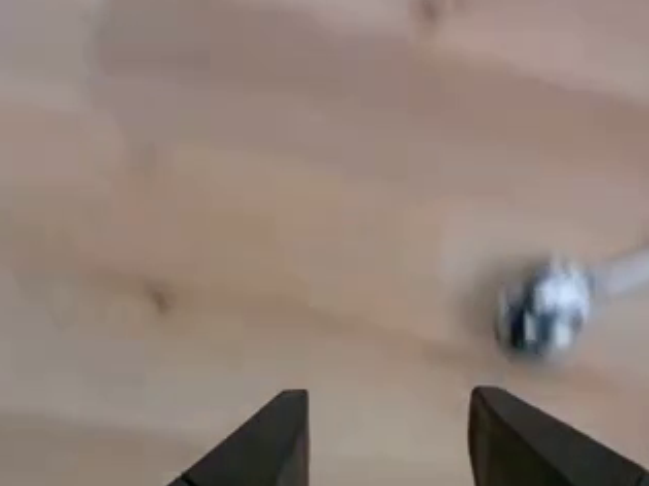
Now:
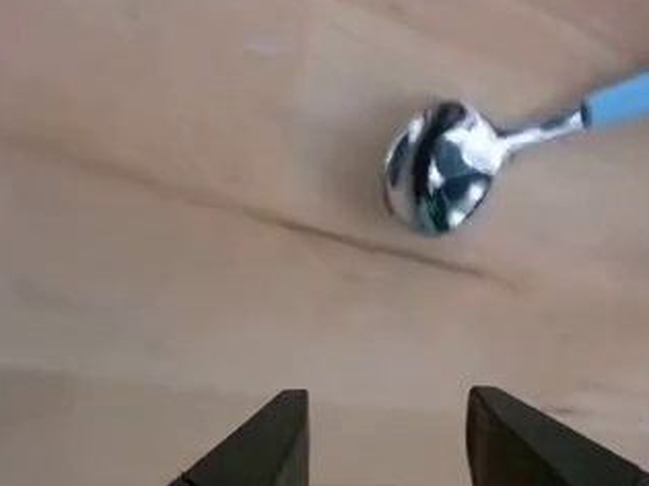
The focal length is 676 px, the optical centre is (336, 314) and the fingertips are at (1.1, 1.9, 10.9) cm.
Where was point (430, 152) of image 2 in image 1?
[531, 297]
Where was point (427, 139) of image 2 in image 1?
[528, 287]
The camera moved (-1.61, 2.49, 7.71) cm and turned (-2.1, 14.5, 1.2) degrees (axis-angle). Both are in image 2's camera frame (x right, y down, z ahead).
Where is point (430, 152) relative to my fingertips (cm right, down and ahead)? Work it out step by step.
In image 1: (531, 297)
Lens distortion: small
With the camera's turn undone = (531, 297) rotated by (2.1, -14.5, -1.2) degrees = (354, 271)
Parallax in y = 271 - 152 = 119 px
Pixels from centre = 271 - 314 = -43 px
Depth = (focal length * move down - pixels from centre * move ahead) / parallax = (676 * 2.49 - (-43) * 7.71) / 119 = (1683.24 - (-331.53)) / 119 = 2014.77 / 119 = 16.9 cm
Right of the camera = (x - centre x) * depth / focal length = (430 - 336) * 16.9 / 676 = 2.3 cm
Down from the camera = (y - centre y) * depth / focal length = (152 - 314) * 16.9 / 676 = -4.0 cm
From the fingertips = (right, down, depth) - fingertips = (2.3, -4.0, 16.9) - (1.1, 1.9, 10.9) = (1.2, -5.9, 6.0) cm
Between the fingers? no
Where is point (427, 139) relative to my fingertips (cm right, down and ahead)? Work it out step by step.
In image 1: (528, 287)
Lens distortion: small
With the camera's turn undone = (528, 287) rotated by (2.1, -14.5, -1.2) degrees = (351, 261)
Parallax in y = 261 - 139 = 122 px
Pixels from centre = 261 - 314 = -53 px
Depth = (focal length * move down - pixels from centre * move ahead) / parallax = (676 * 2.49 - (-53) * 7.71) / 122 = (1683.24 - (-408.63)) / 122 = 2091.87 / 122 = 17.1 cm
Right of the camera = (x - centre x) * depth / focal length = (427 - 336) * 17.1 / 676 = 2.3 cm
Down from the camera = (y - centre y) * depth / focal length = (139 - 314) * 17.1 / 676 = -4.4 cm
From the fingertips = (right, down, depth) - fingertips = (2.3, -4.4, 17.1) - (1.1, 1.9, 10.9) = (1.2, -6.3, 6.2) cm
Between the fingers? no
